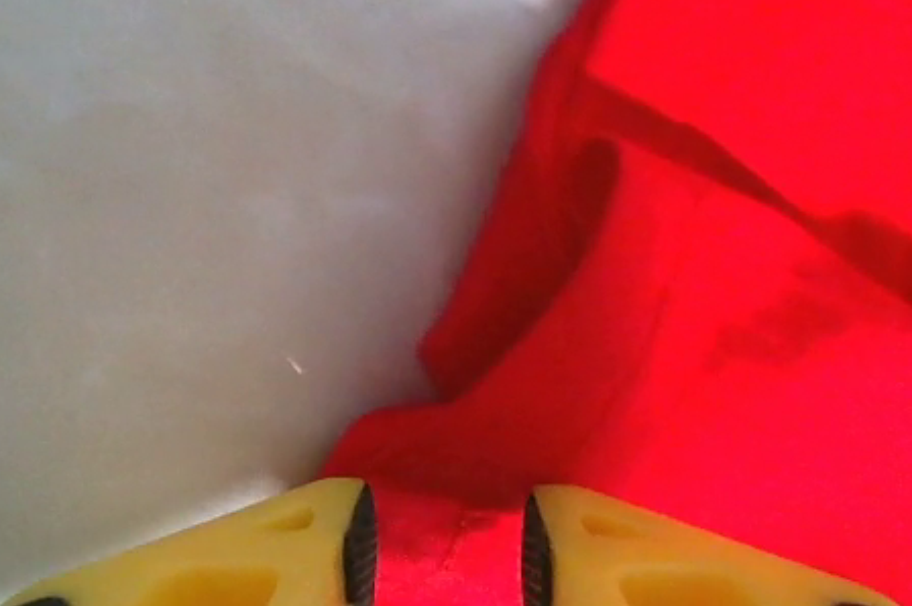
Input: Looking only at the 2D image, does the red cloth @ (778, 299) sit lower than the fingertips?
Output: no
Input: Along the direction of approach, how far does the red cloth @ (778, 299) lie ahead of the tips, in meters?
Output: 0.03
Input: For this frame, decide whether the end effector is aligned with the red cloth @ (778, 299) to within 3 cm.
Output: no
